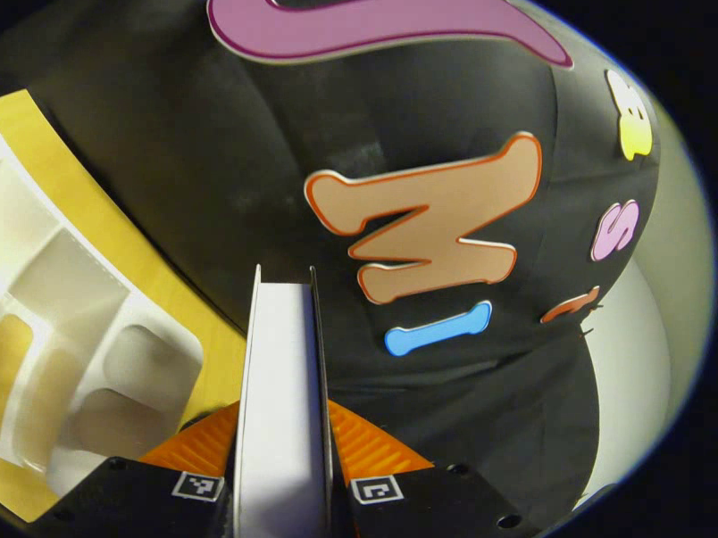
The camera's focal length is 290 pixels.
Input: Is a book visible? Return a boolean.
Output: true
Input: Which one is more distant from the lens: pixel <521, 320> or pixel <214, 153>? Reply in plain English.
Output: Of pixel <521, 320> and pixel <214, 153>, the camera is farther from pixel <521, 320>.
